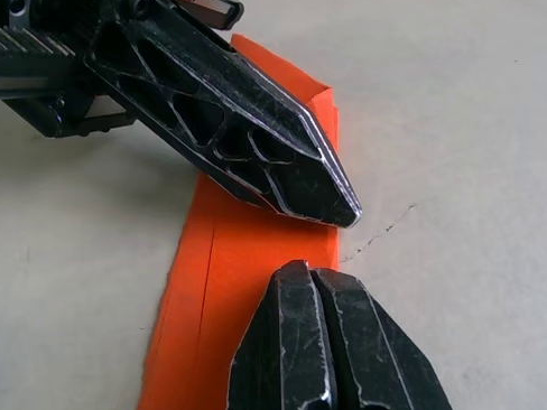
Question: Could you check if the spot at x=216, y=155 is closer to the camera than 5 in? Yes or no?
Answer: Yes

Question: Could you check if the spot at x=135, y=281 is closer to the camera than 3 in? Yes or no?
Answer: No

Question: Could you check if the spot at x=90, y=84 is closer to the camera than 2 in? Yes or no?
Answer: No

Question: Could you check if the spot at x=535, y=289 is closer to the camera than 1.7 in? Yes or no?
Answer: No

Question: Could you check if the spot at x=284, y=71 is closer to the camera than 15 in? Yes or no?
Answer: Yes

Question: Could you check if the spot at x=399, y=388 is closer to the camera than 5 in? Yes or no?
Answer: Yes

